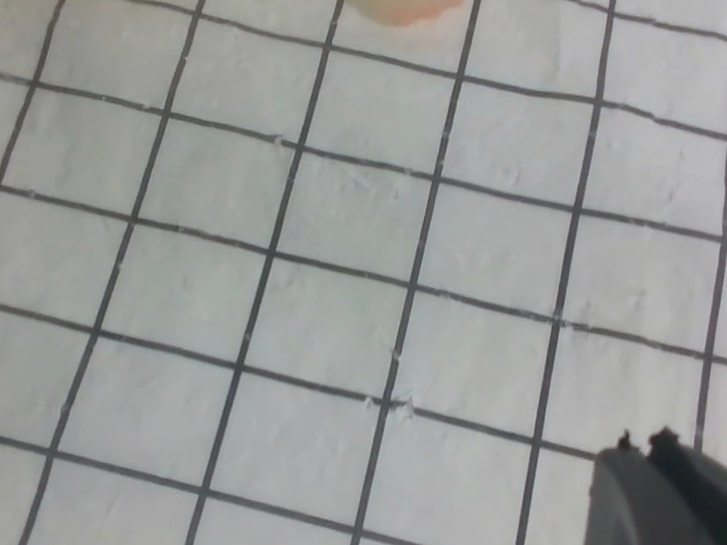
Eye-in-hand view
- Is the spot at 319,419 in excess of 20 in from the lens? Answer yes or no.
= No.
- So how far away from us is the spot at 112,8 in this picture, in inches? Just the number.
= 12.5
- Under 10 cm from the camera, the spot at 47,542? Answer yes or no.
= No.
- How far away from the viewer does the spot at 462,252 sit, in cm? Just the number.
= 29.3
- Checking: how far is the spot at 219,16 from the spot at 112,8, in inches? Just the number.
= 1.6
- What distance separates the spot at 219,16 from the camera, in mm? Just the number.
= 318
